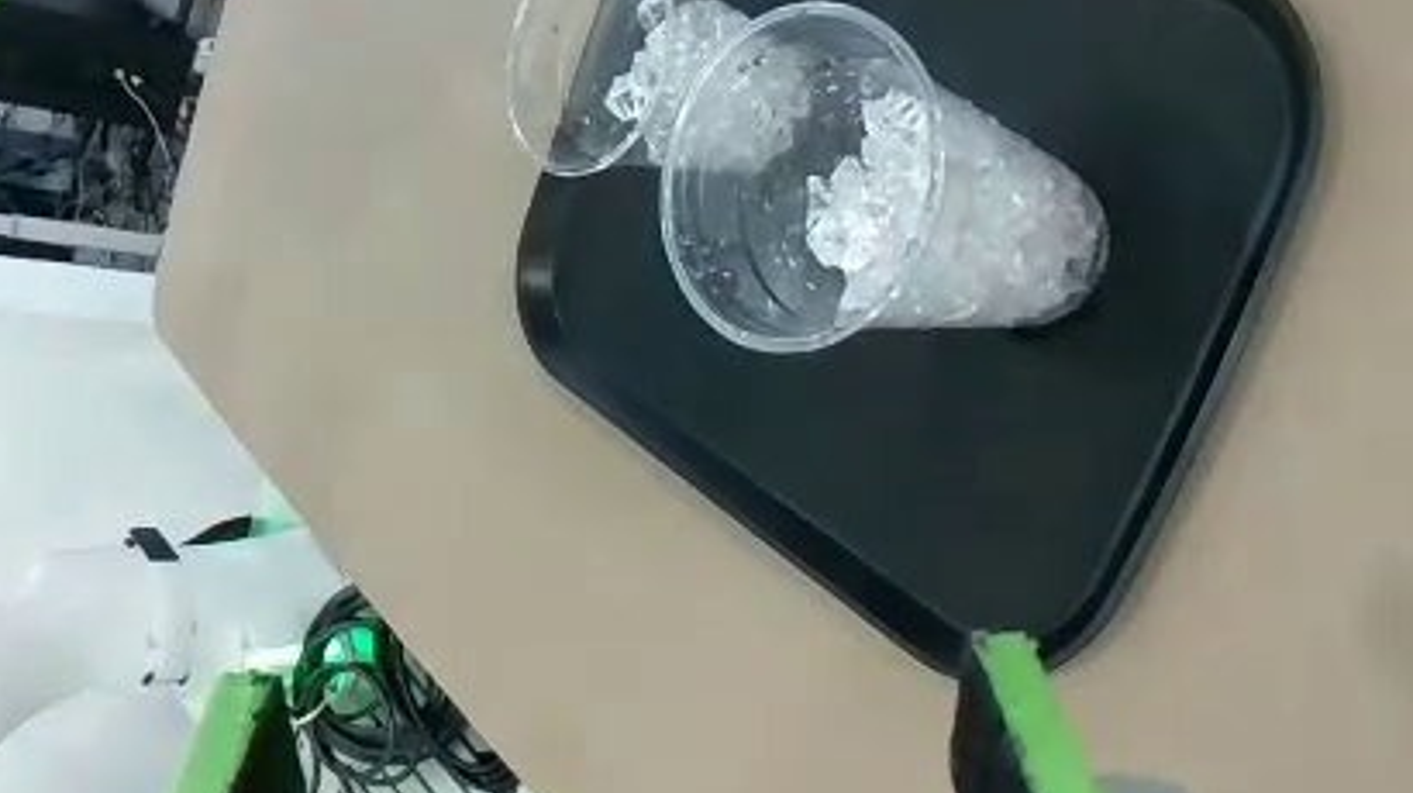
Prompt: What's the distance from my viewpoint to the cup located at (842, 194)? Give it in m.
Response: About 0.363m.

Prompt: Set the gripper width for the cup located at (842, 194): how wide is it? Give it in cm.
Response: About 8.0cm.

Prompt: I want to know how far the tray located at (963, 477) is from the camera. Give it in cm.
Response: About 42.5cm.

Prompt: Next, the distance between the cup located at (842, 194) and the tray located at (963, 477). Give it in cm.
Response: About 13.0cm.

